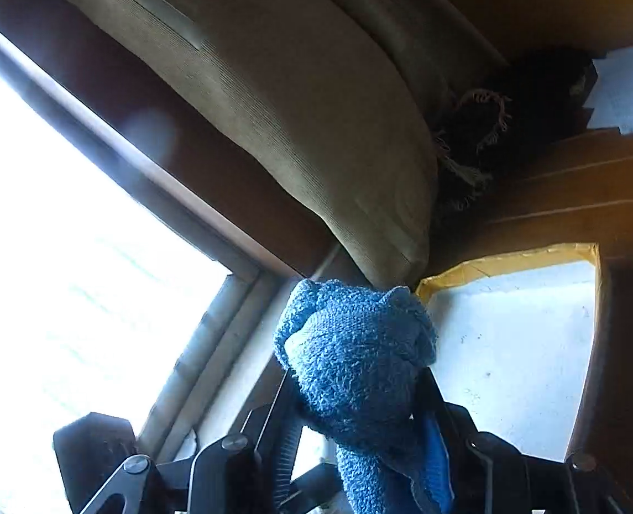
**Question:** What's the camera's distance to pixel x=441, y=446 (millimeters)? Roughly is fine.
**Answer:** The distance from the camera to pixel x=441, y=446 is 69 mm.

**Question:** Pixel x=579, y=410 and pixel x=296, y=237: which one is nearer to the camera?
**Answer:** Checking pixel x=579, y=410 against pixel x=296, y=237, the one with less depth is pixel x=579, y=410.

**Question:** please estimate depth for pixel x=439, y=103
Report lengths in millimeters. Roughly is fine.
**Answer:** Pixel x=439, y=103 lies at roughly 427 mm from the camera.

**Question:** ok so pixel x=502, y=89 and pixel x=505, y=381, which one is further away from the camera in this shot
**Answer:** Of pixel x=502, y=89 and pixel x=505, y=381, the one sitting further away is pixel x=502, y=89.

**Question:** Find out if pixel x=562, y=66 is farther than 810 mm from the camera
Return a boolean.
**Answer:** False

